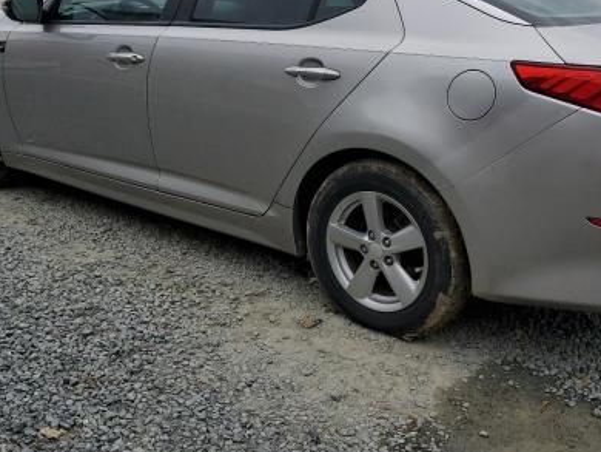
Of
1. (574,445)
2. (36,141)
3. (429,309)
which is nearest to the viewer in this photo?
(574,445)

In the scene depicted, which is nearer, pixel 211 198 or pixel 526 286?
pixel 526 286

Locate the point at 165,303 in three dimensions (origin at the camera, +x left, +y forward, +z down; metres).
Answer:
(0.59, 3.64, 0.33)

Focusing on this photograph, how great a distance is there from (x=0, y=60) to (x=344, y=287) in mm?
2628

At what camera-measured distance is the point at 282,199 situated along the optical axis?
11.5 ft

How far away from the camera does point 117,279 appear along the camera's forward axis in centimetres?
388

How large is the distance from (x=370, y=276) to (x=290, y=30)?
110 centimetres

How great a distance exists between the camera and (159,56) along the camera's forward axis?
3869 mm

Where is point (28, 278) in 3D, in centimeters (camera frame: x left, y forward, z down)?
(125, 388, 24)

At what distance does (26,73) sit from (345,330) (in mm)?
2451

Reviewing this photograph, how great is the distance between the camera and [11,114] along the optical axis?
4.77m

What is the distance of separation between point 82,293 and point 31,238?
0.82 meters

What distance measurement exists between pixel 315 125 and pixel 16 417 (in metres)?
1.50

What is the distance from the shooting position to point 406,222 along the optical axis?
317 centimetres

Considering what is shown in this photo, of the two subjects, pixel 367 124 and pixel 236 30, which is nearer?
pixel 367 124

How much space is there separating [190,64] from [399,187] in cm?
127

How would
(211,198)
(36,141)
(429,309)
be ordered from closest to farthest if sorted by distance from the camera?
1. (429,309)
2. (211,198)
3. (36,141)

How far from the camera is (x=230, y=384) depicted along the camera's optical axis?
2.99 metres

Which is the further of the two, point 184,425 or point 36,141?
point 36,141

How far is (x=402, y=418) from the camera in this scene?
2.78 m

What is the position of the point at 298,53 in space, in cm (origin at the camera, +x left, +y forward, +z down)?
(1, 333, -71)

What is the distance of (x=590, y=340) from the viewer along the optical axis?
10.7ft

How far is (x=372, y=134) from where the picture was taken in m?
3.03
